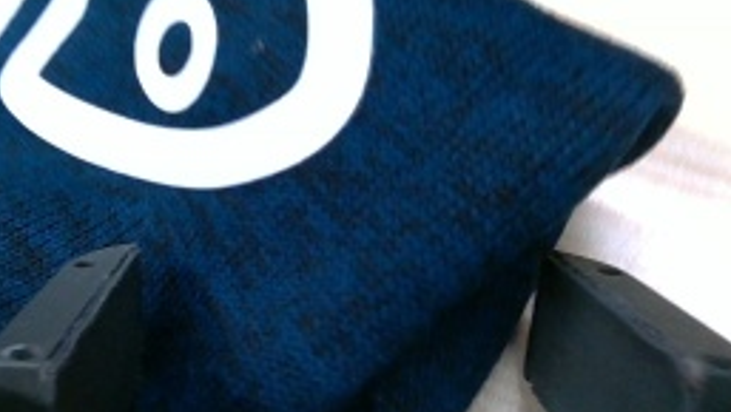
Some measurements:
(1) I need to know: is the spot at pixel (433,174) over 11 cm from the camera? Write 1 for yes and 0 for no.
Solution: 0
(2) Is it the case that the spot at pixel (533,18) lies farther from the camera than the spot at pixel (649,24)? Write 1 for yes and 0 for no.
Solution: 0
(3) What's the depth of the spot at pixel (539,339) in this frame? (in cm) Number only.
Solution: 9.2
(4) What's the camera's distance to the spot at pixel (351,313)? (in cm) Number only.
Solution: 7.7
(5) Could you check if the spot at pixel (226,92) is closer to the camera than 22 cm? Write 1 for yes and 0 for no.
Solution: 1
(6) Is it more than 5.7 cm from the camera to the spot at pixel (547,311)? Write 1 for yes and 0 for no.
Solution: 1
